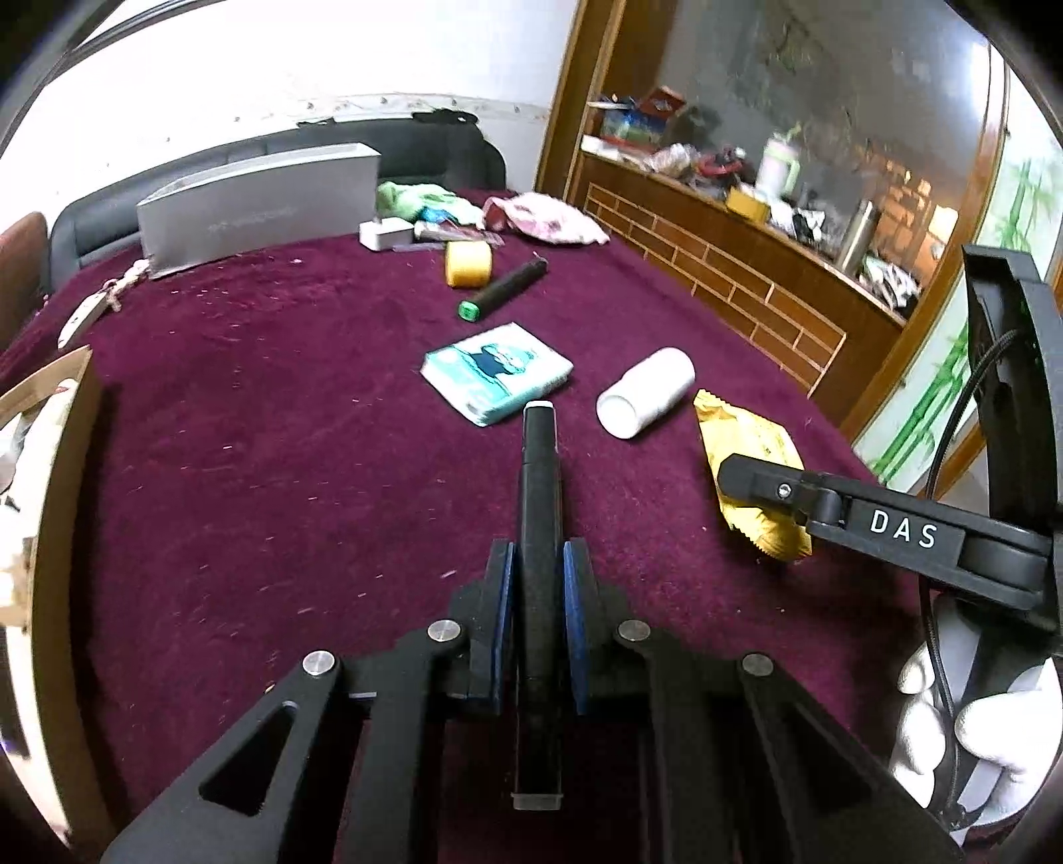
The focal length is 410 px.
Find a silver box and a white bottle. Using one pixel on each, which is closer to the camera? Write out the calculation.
Silver box: at (260, 207), depth ≈ 29.4 cm
White bottle: at (644, 392), depth ≈ 22.2 cm
Compare the depths: 22.2 < 29.4
Closer to the camera: white bottle
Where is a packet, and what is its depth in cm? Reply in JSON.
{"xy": [760, 430], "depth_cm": 16.9}
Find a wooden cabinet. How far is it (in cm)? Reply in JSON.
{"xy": [716, 267], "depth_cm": 83.6}
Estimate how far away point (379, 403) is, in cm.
21.4
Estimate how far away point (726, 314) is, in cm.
86.3
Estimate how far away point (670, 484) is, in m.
0.21
